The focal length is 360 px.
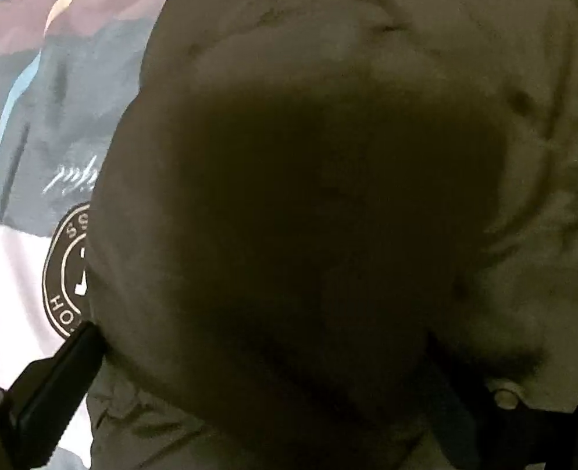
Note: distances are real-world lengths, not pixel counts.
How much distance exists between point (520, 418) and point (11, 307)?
245 mm

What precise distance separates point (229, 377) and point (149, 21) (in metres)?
0.227

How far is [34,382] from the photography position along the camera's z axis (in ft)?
0.223

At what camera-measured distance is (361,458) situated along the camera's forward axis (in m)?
0.101

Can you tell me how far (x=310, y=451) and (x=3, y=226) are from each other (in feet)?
0.733

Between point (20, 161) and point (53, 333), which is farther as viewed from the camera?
point (20, 161)

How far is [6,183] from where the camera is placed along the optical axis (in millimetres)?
188

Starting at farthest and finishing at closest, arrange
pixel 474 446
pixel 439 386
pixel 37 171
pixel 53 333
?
1. pixel 37 171
2. pixel 53 333
3. pixel 439 386
4. pixel 474 446

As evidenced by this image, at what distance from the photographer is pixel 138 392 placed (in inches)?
4.29

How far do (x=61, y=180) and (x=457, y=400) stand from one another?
0.719 ft

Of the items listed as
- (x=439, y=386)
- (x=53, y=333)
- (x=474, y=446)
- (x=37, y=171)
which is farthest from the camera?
(x=37, y=171)

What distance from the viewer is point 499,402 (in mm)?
68

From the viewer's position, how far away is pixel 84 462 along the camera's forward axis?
0.149m

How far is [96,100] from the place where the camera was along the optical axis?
0.190m

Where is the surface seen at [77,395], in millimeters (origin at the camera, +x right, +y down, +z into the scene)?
(-59, 47, 82)

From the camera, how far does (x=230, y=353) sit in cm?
10.0

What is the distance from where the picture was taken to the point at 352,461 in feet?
0.331

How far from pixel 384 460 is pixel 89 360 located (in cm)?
10.3

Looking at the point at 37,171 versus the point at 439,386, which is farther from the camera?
the point at 37,171

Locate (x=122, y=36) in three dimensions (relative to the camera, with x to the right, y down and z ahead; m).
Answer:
(-0.111, -0.137, 0.199)

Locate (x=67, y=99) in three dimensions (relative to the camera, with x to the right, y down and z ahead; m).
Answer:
(-0.146, -0.091, 0.193)

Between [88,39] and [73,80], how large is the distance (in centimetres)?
3.8
